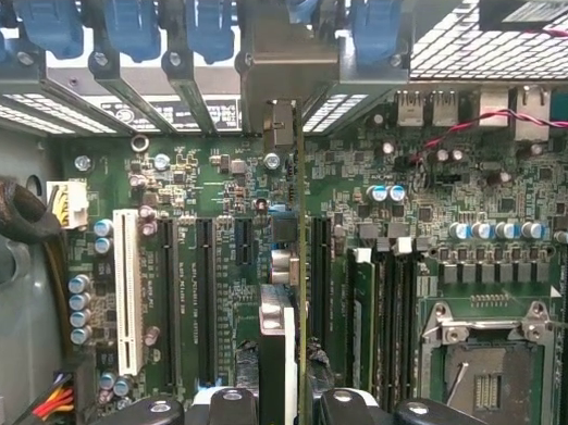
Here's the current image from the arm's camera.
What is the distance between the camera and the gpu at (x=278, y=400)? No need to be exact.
13cm
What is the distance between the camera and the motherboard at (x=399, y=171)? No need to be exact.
23cm
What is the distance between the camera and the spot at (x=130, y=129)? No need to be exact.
21cm
